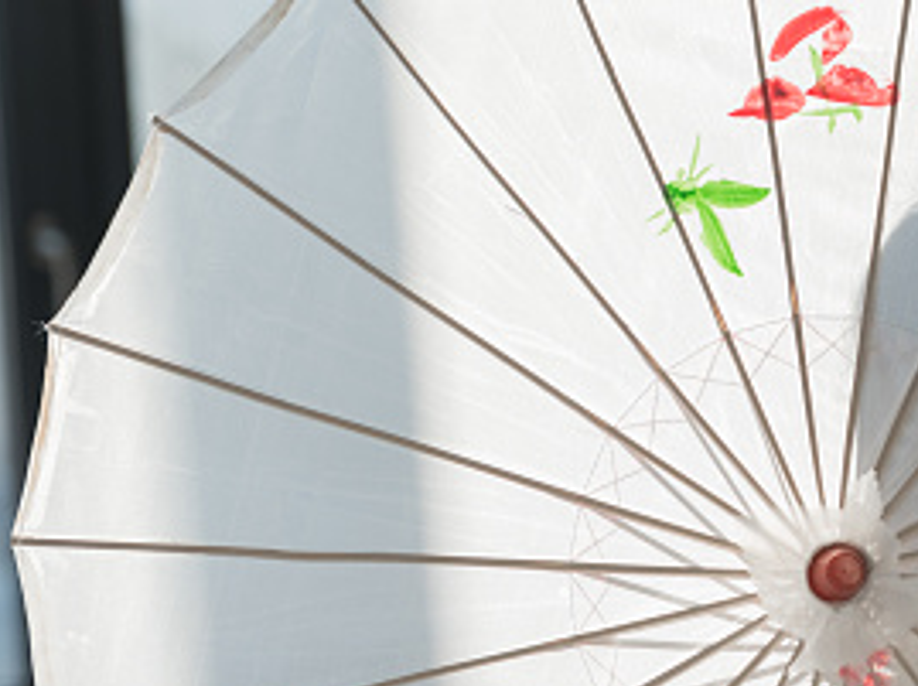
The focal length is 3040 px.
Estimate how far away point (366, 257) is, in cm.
157.2
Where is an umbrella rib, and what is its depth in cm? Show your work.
Location: (370, 558)
Endpoints: (15, 544), (745, 571)
Apparent size = √((745 - 15)² + (571 - 544)²) = 730 px
Actual size ≈ 38.0 cm
Distance from the camera = focal length × actual size / apparent size = 3040 × 38.0 / 730 = 158.2 cm
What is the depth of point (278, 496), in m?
1.578
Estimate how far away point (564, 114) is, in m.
1.575
